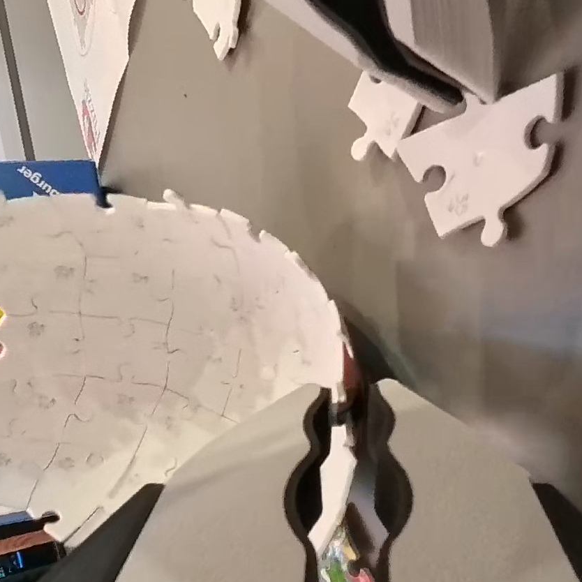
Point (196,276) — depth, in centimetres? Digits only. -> 17.5
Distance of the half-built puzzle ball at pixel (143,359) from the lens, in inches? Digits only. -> 7.2
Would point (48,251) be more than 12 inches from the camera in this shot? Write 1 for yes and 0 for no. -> 0
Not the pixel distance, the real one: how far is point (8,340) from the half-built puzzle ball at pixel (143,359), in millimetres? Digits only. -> 38
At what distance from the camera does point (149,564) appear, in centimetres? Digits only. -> 7.4
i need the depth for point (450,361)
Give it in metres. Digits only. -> 0.136
